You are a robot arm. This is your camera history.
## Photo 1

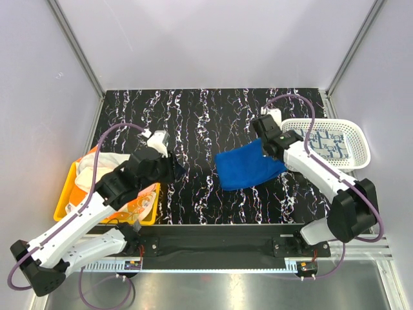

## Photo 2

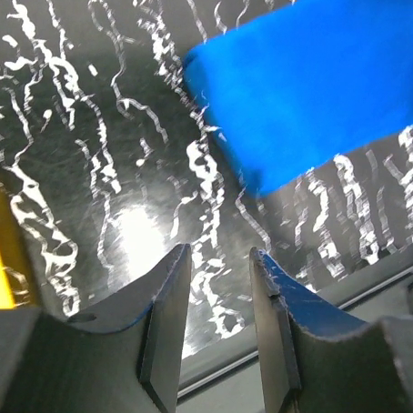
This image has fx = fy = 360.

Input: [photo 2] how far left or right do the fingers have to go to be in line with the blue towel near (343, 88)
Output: 12.3 cm right
